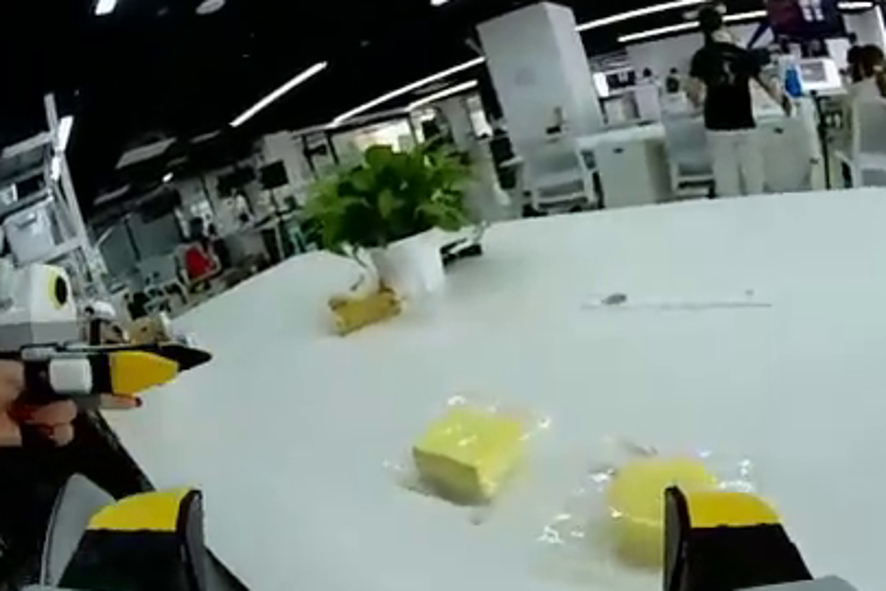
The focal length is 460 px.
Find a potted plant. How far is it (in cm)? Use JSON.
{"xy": [388, 206], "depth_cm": 84.7}
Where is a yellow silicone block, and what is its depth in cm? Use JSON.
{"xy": [469, 447], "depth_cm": 39.3}
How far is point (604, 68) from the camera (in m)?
5.938
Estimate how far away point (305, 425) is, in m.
0.599
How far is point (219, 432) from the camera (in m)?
0.645
